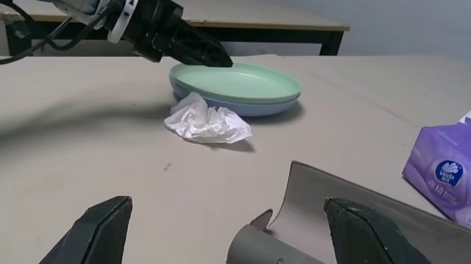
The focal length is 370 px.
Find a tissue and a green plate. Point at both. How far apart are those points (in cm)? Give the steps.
Tissue: at (201, 123), depth ≈ 41.3 cm
Green plate: at (242, 83), depth ≈ 57.0 cm
Offset across the image ≈ 10.7 cm
Depth offset = 57.0 - 41.3 = 15.7 cm
Straight-line distance = √(offset across the image² + depth offset²) = √(10.7² + 15.7²) = 19.0 cm
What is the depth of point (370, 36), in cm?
161.2
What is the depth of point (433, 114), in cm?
58.2
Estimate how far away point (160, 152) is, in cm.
37.6
